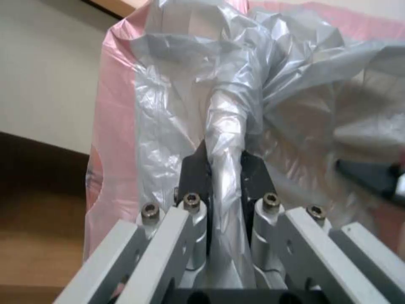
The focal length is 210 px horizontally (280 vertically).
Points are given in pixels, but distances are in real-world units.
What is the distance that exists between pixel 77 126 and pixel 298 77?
10.01 inches

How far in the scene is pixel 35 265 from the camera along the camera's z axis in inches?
14.69

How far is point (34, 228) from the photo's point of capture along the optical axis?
1.384 feet

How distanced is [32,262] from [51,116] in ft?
0.853

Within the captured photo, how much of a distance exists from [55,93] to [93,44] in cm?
6.4

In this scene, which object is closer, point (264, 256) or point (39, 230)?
point (264, 256)

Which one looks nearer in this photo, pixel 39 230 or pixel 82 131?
pixel 82 131

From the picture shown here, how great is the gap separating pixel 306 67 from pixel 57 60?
255 mm

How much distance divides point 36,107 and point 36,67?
0.035 m

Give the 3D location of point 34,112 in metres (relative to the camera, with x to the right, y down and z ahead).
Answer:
(-0.199, -0.035, 0.242)

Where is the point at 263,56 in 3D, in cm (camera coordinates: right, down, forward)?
(4.2, -4.9, 14.1)

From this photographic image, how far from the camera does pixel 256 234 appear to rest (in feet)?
0.313

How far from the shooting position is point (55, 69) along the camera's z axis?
232mm

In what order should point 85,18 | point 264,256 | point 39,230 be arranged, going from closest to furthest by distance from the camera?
point 264,256
point 85,18
point 39,230

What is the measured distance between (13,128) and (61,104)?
60 mm

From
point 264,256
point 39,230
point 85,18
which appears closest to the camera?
point 264,256

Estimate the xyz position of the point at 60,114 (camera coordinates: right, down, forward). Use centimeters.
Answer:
(-17.3, -3.5, 24.9)

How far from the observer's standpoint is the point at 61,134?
10.14 inches

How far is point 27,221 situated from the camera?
427mm

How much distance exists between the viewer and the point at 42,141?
0.839ft

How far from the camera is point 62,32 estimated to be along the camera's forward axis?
22.2cm

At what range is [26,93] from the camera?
0.234 meters
